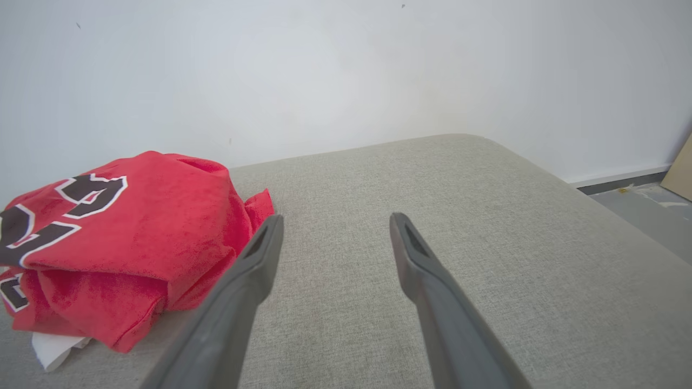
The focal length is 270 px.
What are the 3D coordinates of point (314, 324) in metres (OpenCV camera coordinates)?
(-0.024, 0.079, 0.188)

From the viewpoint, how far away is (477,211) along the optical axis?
10.73 inches

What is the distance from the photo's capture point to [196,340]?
0.060 metres

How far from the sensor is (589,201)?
0.285 metres

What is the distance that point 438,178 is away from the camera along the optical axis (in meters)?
0.333

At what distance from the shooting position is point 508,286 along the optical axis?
199 millimetres

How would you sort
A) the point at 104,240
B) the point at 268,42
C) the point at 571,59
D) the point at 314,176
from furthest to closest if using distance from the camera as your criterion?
the point at 571,59 → the point at 268,42 → the point at 314,176 → the point at 104,240

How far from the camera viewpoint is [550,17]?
507 millimetres

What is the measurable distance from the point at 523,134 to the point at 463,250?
1.906 ft

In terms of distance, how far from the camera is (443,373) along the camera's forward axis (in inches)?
2.38

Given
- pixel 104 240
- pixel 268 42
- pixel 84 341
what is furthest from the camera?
pixel 268 42

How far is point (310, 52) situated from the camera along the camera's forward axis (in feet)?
1.632

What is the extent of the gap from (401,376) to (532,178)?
30.1cm

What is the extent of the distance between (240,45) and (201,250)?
45.7 cm

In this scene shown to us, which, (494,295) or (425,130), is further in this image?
(425,130)

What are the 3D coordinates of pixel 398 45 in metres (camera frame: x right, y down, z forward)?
(0.101, -0.334, 0.510)

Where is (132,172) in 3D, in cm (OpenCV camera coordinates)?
(-16.3, -3.2, 19.5)

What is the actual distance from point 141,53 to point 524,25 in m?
0.742

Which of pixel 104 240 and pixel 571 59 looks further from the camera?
pixel 571 59

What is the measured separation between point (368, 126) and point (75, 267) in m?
0.545

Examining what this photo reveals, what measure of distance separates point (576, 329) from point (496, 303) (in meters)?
0.050

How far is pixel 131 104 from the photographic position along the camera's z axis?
0.498m

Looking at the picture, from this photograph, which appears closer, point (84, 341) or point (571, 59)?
point (84, 341)
